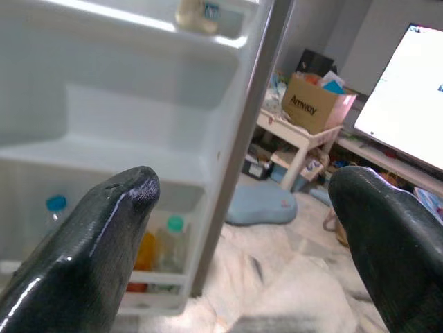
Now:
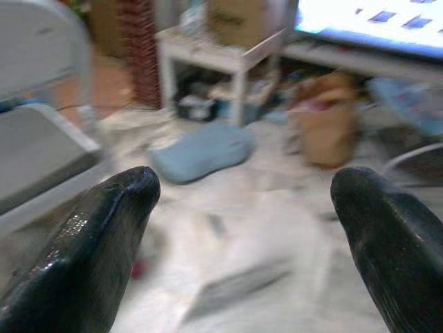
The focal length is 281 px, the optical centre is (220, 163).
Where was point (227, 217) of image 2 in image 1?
[266, 265]
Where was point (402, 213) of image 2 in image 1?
on the gripper
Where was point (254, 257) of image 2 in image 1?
[286, 307]
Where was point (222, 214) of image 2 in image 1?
[262, 261]
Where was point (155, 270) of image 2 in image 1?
[201, 289]
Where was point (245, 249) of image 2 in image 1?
[279, 297]
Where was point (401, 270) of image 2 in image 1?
on the gripper
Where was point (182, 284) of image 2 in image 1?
[222, 309]
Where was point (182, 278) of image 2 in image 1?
[223, 304]
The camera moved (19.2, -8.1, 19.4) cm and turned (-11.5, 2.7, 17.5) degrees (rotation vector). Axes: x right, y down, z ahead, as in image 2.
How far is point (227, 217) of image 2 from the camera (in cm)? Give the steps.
Match in image 1: (266, 265)
Lens distortion: small
With the camera's turn undone = (266, 265) rotated by (11.5, -2.7, -17.5) degrees = (270, 190)
Disparity in x = 270 - 227 = 43 px
Pixels from centre = 270 - 220 = 50 px
Depth = (focal length * move right - pixels from centre * move ahead) / disparity = (281 * 19.2 - 50 * 19.4) / 43 = (5395.2 - 970) / 43 = 4425.2 / 43 = 102.9 cm
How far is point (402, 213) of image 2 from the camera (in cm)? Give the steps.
Match in image 1: it moves with the camera, so can't triangulate
Estimated depth ≈ 6.7 cm
